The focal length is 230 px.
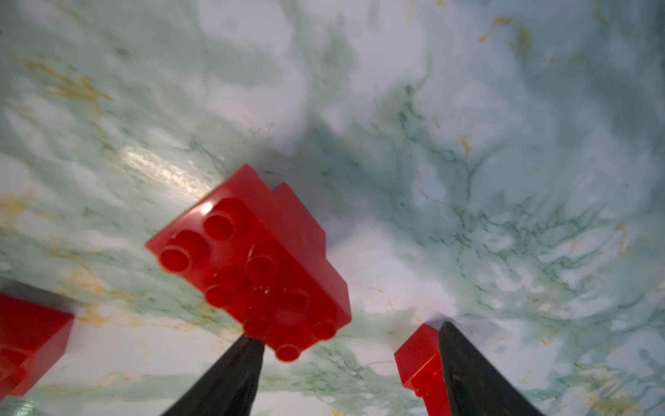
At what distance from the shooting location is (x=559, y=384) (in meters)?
0.200

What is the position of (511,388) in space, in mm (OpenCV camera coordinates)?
(47, 48, 65)

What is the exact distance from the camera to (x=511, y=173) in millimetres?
116

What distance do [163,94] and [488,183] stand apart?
0.146 m

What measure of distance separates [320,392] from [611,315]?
8.66 inches

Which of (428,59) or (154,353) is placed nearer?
(428,59)

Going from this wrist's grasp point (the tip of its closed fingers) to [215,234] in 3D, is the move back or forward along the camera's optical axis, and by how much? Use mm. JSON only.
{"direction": "back", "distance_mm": 31}

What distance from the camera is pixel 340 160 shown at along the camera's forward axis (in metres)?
0.103

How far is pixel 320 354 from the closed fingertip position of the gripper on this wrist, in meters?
0.067

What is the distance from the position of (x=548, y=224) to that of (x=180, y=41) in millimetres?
190

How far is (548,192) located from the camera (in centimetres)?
12.3

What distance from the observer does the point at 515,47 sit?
0.095m

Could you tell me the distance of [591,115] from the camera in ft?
0.360

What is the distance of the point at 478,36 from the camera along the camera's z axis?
91 mm

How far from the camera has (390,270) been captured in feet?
0.427

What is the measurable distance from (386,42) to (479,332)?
175 millimetres

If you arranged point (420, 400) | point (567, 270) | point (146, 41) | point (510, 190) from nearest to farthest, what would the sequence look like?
point (146, 41) → point (510, 190) → point (567, 270) → point (420, 400)

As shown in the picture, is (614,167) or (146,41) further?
(614,167)

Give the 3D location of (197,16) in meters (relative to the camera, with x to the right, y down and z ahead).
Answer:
(-0.050, -0.060, 0.079)

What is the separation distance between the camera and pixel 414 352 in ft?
0.477

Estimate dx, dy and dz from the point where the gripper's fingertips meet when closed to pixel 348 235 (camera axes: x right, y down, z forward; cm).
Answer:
(0.2, -3.6, 2.3)

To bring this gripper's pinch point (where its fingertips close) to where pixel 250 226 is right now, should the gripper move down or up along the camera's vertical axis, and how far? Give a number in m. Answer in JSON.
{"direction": "up", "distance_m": 0.045}

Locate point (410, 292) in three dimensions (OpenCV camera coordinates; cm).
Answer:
(4.0, 4.8, 13.8)

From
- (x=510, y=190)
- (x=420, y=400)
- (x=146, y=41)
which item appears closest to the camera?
(x=146, y=41)

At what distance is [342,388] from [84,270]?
16.2 cm

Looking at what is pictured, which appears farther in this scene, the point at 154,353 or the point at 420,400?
the point at 420,400

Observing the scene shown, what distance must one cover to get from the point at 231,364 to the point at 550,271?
18.1 centimetres
